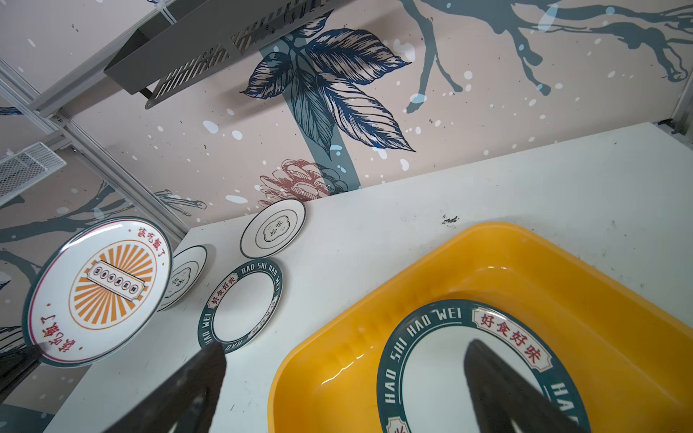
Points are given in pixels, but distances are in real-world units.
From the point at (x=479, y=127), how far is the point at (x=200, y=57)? around 0.492m
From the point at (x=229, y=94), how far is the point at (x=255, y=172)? around 0.181m
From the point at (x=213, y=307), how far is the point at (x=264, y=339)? around 0.158m
